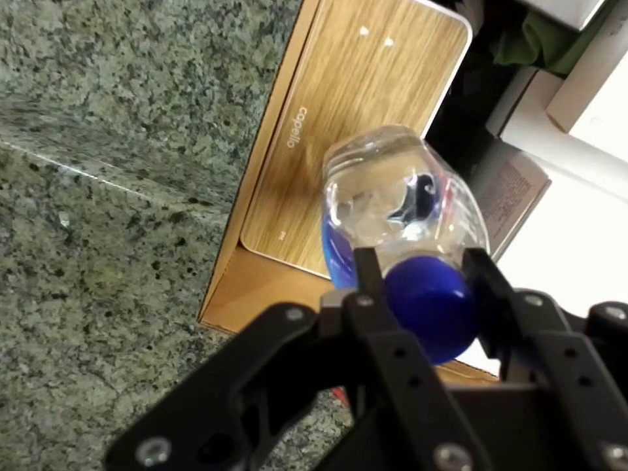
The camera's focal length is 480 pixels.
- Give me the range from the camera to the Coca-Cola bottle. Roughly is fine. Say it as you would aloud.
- can't see any Coca-Cola bottle
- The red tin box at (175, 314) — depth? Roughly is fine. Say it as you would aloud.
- not in frame
